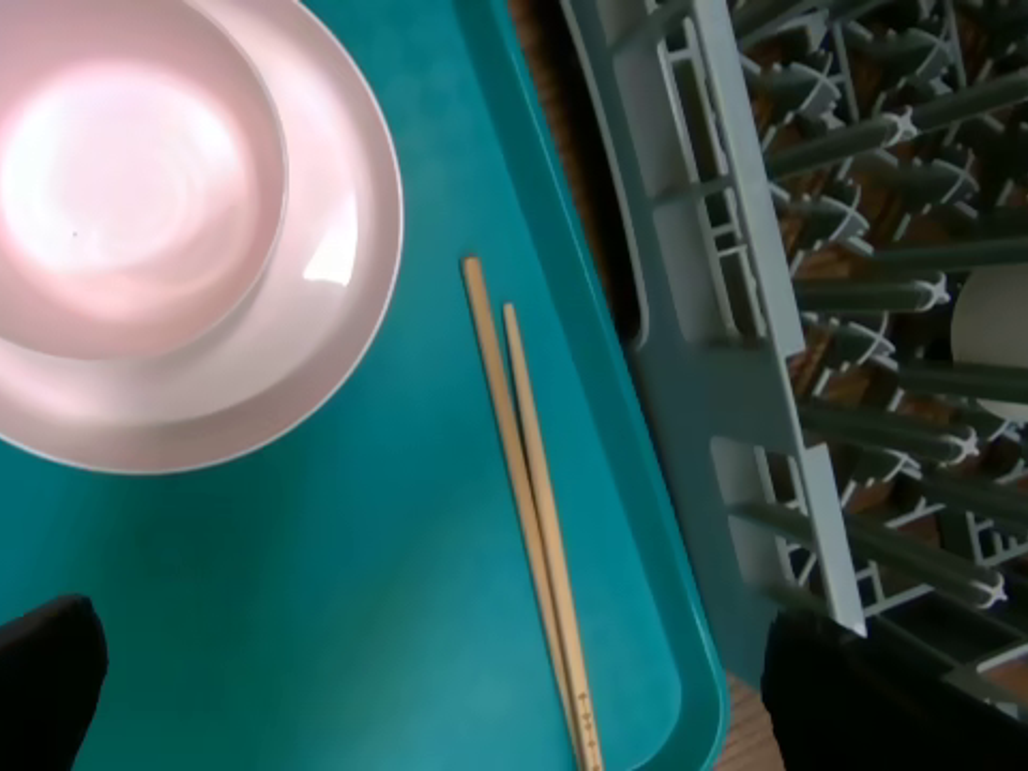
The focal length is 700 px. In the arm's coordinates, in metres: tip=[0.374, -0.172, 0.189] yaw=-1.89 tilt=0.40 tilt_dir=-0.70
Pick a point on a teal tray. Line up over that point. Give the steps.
Teal tray: at (303, 577)
Spot straight below the gripper: (360, 430)
Gap right in the image ≈ -0.024 m
Gap up in the image ≈ -0.062 m
Image right, in the arm's axes = (cos(yaw), sin(yaw)) = (cos(-1.89), sin(-1.89)) = (-0.314, -0.949)
Image up, in the arm's axes = (-sin(yaw), cos(yaw)) = (0.949, -0.314)
Move = gap right × image right + gap up × image up = -0.024 × (-0.314, -0.949) + (-0.062) × (0.949, -0.314) = (-0.051, 0.042) m
New position = tip + move = (0.374, -0.172) + (-0.051, 0.042) = (0.323, -0.130) m
Distance to move = √((-0.051)² + 0.042²) = 0.066 m
Lined up before the move (within 0.02 m)? 0.066 ≥ 0.02, so no
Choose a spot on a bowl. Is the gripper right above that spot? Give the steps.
Bowl: at (84, 157)
Spot straight below the gripper: (360, 430)
Gap right in the image ≈ -0.101 m
Gap up in the image ≈ 0.102 m
Image right, in the arm's axes = (cos(yaw), sin(yaw)) = (cos(-1.89), sin(-1.89)) = (-0.314, -0.949)
Image up, in the arm's axes = (-sin(yaw), cos(yaw)) = (0.949, -0.314)
Move = gap right × image right + gap up × image up = -0.101 × (-0.314, -0.949) + 0.102 × (0.949, -0.314) = (0.129, 0.064) m
New position = tip + move = (0.374, -0.172) + (0.129, 0.064) = (0.503, -0.108) m
Distance to move = √(0.129² + 0.064²) = 0.144 m
Lined up (within 0.02 m)? 0.144 ≥ 0.02, so no
